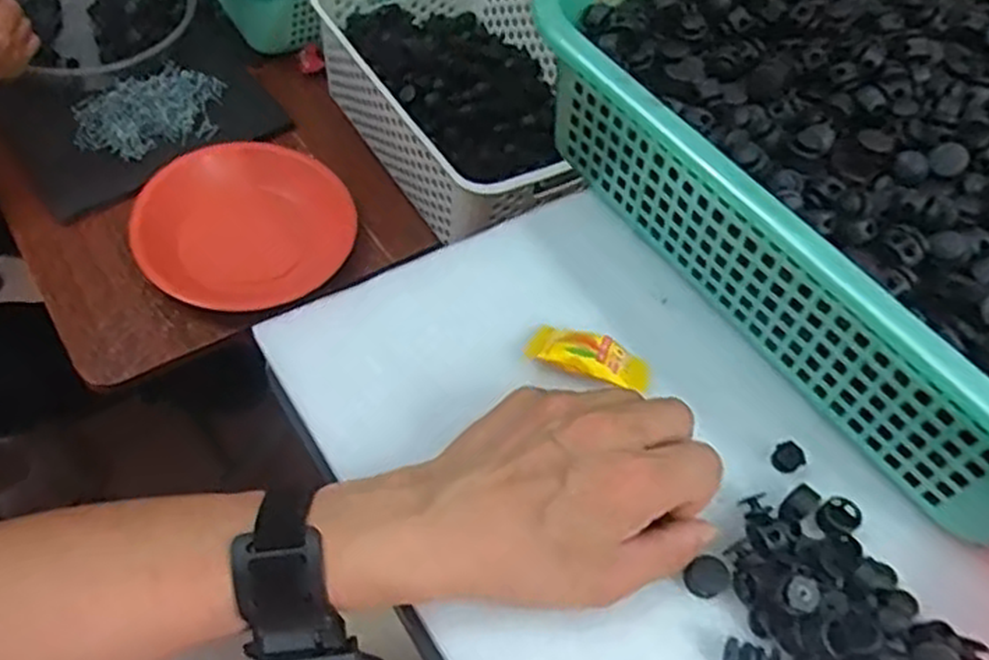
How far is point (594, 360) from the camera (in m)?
0.400
